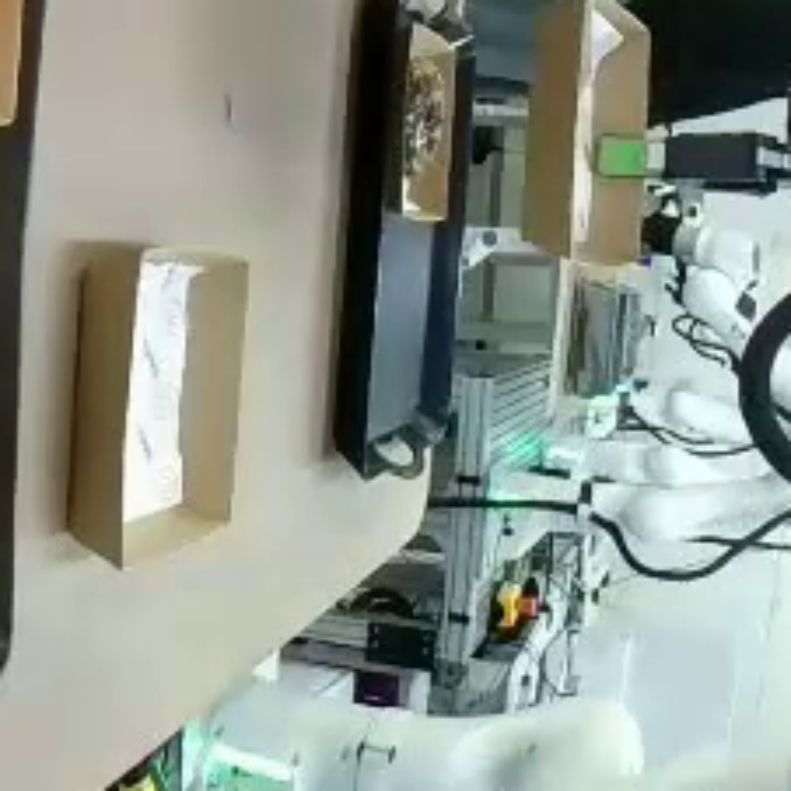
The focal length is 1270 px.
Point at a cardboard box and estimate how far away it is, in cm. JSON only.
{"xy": [432, 54], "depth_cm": 94.2}
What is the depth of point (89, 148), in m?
0.544
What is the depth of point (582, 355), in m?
2.704
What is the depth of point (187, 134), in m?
0.639
